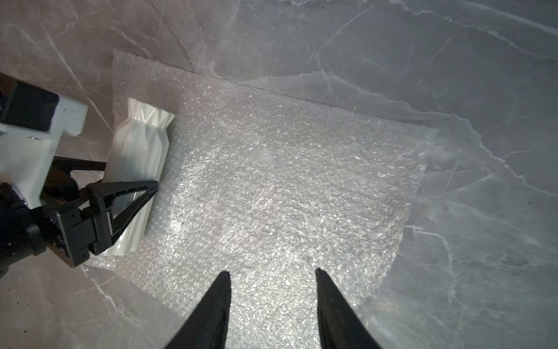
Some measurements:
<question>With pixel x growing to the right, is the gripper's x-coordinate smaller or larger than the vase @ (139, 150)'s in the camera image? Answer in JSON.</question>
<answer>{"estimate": "larger"}</answer>
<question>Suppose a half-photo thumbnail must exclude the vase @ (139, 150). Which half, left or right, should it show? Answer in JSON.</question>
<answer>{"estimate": "right"}</answer>
